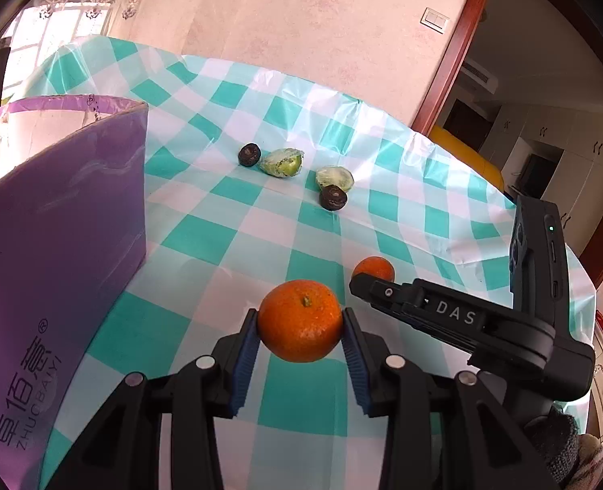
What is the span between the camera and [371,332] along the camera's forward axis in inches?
7.73

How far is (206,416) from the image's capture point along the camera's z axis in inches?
1.97

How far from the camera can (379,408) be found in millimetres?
59

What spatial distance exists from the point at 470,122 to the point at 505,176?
4.948ft

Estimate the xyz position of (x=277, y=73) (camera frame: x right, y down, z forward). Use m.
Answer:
(-0.045, -0.328, 0.391)

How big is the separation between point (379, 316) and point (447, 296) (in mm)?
120

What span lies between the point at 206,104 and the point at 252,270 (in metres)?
0.349

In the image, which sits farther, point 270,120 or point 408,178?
point 408,178

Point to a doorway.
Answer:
(524, 143)

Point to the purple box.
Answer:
(62, 248)

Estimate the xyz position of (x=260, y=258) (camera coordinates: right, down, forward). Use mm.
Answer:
(-37, 12, 223)

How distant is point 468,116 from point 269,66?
4160 mm

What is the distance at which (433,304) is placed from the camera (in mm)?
107

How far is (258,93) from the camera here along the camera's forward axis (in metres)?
0.397

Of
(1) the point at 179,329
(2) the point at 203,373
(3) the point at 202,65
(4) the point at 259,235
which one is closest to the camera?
(2) the point at 203,373

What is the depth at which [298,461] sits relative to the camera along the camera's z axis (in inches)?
3.84

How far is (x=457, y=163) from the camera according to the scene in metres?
0.435

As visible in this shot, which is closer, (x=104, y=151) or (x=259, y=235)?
(x=104, y=151)

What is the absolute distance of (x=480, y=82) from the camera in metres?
2.814
